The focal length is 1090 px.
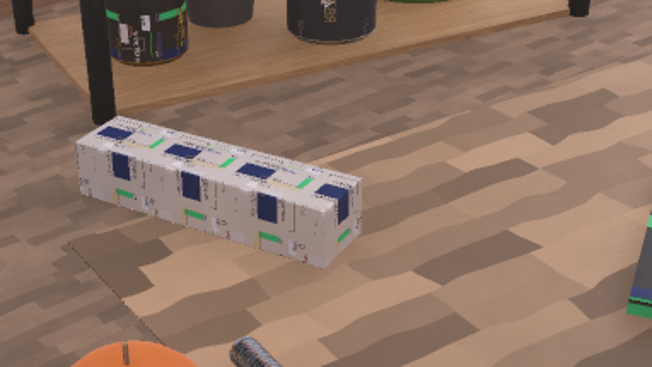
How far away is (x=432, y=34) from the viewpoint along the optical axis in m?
0.92

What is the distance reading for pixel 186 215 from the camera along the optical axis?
2.131ft

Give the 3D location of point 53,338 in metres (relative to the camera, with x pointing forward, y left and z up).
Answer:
(0.556, 0.143, -0.081)

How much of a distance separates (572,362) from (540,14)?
18.76 inches

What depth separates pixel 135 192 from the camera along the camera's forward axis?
663 millimetres

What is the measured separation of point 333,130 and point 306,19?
5.99 inches

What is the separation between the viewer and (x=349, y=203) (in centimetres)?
62.2

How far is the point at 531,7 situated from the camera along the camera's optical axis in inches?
38.28

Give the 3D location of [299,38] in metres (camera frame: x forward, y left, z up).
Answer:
(0.906, 0.023, 0.119)

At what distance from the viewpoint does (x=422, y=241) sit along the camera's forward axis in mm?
642

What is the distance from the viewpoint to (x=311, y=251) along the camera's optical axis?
2.012ft

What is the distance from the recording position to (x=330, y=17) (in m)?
0.88

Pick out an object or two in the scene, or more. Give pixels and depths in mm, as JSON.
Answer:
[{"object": "box", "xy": [222, 190], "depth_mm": 626}]
